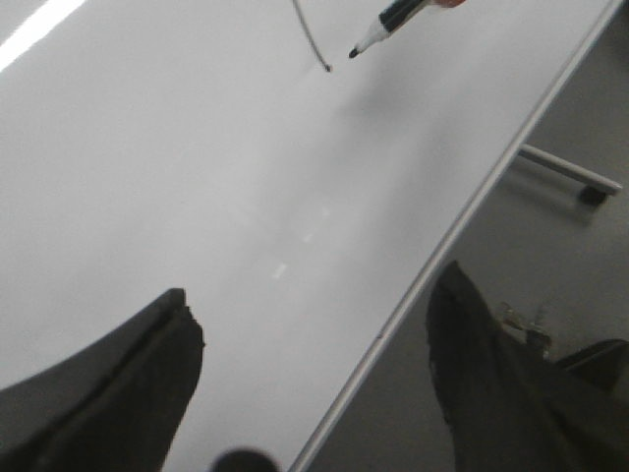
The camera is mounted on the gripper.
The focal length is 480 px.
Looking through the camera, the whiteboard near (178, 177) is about 32 cm away.
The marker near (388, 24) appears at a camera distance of 30 cm.
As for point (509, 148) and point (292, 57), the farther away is point (509, 148).
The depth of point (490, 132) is 50 cm.
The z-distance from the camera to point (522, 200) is 125 cm.
